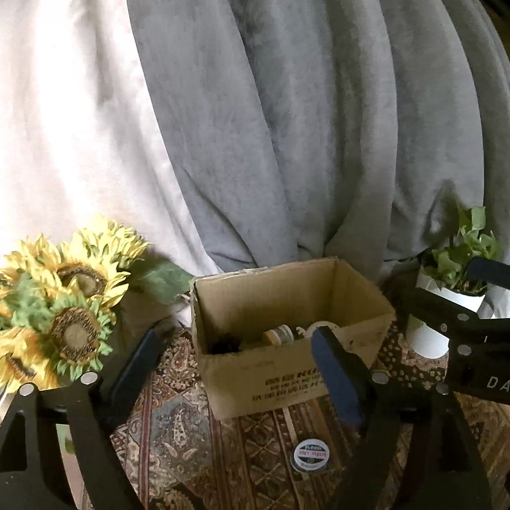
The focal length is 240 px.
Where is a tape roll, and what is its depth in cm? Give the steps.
Pixel: (278, 335)
Opposite edges: (265, 342), (292, 331)
Span in the image = √((292 - 265)² + (342 - 331)²) = 29 px
Physical span ≈ 4.7 cm
Depth = focal length · physical span / span in the image = 240 · 4.7 / 29 = 38.9 cm
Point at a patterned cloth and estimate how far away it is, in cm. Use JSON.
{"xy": [198, 439], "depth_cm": 25.9}
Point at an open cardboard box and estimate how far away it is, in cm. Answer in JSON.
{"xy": [288, 376], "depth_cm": 24.7}
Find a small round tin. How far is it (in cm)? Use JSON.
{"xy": [310, 454], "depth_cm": 21.1}
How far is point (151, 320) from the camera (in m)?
0.418
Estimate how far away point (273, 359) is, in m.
0.224
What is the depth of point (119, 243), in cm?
23.7
